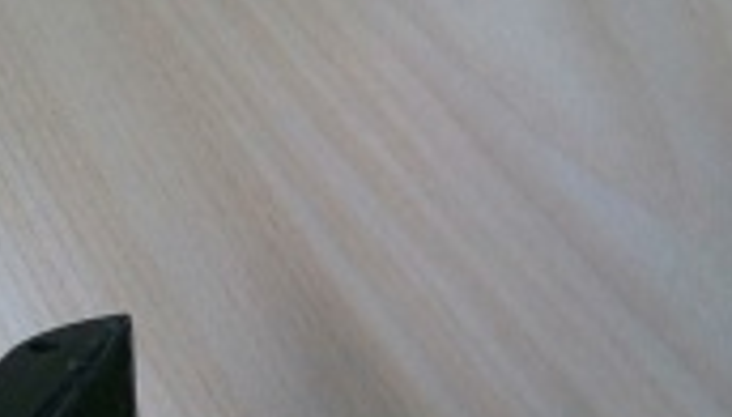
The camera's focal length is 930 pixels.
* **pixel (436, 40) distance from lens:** 16 centimetres
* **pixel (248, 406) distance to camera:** 14 centimetres
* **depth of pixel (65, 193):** 16 centimetres
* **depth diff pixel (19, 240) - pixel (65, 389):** 8 centimetres
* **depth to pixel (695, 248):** 14 centimetres
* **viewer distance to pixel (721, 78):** 15 centimetres
